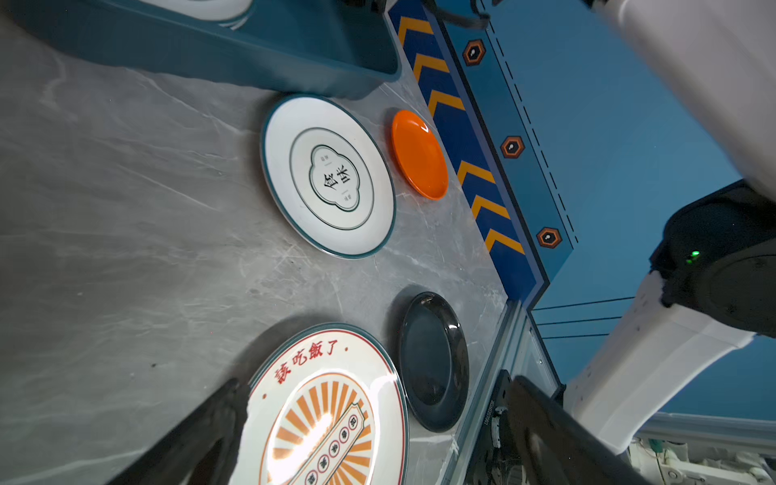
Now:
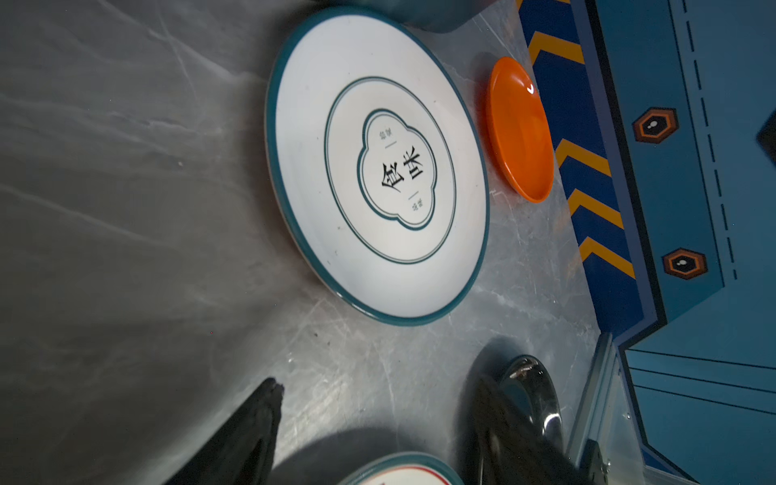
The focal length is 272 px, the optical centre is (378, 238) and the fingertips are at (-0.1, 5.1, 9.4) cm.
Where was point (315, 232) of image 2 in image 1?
[289, 206]
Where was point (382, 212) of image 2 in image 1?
[326, 200]
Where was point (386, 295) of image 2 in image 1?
[331, 242]
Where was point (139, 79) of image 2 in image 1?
[200, 135]
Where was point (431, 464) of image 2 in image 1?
[359, 332]
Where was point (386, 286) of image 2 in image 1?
[331, 239]
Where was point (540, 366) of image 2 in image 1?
[443, 300]
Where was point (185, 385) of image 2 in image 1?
[230, 274]
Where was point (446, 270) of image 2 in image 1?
[369, 234]
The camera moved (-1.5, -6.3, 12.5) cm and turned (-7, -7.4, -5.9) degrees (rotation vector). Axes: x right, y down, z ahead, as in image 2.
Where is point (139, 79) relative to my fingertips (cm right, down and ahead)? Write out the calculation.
Same point in image 1: (200, 135)
Lens distortion: small
Without the rotation = (200, 135) rotated by (7, 7.4, 5.9) degrees = (251, 88)
Disparity in x = 251 − 139 = 112 px
Pixels from centre = 251 − 378 = -127 px
Depth = (focal length × move right − pixels from centre × move ahead) ÷ disparity = (272 × (-1.5) − (-127) × 12.5) ÷ 112 = (-408 − (-1587.5)) ÷ 112 = 1179.5 ÷ 112 = 10.5 cm
Right of the camera ≈ -9.2 cm
Down from the camera ≈ -5.8 cm
From the fingertips = (right, down, depth) − fingertips = (-9.2, -5.8, 10.5) − (-0.1, 5.1, 9.4) = (-9.1, -10.9, 1.1) cm
Would the fingertips close on that exact spot? no
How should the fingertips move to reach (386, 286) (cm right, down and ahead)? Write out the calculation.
Same point in image 1: (331, 239)
Lens distortion: small
Without the rotation = (331, 239) rotated by (7, 7.4, 5.9) degrees = (368, 203)
Disparity in y = 203 − 286 = -83 px
Pixels from centre = 203 − 238 = -35 px
Depth = (focal length × move down − pixels from centre × move ahead) ÷ disparity = (272 × (-6.3) − (-35) × 12.5) ÷ (-83) = (-1713.6 − (-437.5)) ÷ (-83) = -1276.1 ÷ (-83) = 15.4 cm
Right of the camera = (x − centre x) × depth ÷ focal length = (386 − 378) × 15.4 ÷ 272 = 0.5 cm
Down from the camera = (y − centre y) × depth ÷ focal length = (286 − 238) × 15.4 ÷ 272 = 2.7 cm
From the fingertips = (right, down, depth) − fingertips = (0.5, 2.7, 15.4) − (-0.1, 5.1, 9.4) = (0.6, -2.4, 6.0) cm
Would the fingertips close on that exact spot? no
